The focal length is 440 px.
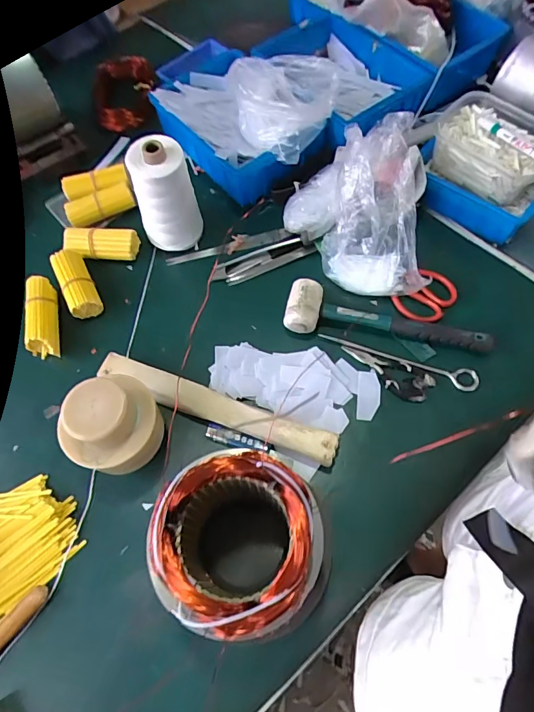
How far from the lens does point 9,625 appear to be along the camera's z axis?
469mm

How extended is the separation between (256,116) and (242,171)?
0.082m

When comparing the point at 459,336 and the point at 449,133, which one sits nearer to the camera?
the point at 459,336

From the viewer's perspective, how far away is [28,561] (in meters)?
0.506

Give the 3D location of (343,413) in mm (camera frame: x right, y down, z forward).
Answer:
(102, 76, 580)

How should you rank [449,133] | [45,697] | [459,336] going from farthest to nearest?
[449,133] > [459,336] > [45,697]

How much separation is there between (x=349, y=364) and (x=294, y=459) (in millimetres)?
153

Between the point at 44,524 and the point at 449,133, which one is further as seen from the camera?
the point at 449,133

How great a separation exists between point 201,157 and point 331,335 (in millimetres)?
367

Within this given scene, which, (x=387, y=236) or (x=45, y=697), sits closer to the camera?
(x=45, y=697)

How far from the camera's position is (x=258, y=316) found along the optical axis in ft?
2.112

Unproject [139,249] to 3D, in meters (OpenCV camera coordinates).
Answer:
(-0.204, -0.172, 0.700)

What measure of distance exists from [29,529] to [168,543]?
24.8cm

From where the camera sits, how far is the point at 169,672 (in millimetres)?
473

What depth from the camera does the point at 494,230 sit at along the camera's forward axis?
0.672m

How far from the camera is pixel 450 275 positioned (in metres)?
0.655

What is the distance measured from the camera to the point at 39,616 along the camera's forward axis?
49.1 cm

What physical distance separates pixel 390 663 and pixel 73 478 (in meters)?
0.428

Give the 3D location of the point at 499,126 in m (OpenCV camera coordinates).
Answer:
(0.341, -0.337, 0.639)

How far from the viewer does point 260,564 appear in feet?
1.632

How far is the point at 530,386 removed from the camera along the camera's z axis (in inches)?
23.11

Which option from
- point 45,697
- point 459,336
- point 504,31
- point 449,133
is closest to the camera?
point 45,697

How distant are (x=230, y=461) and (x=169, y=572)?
10.1 centimetres
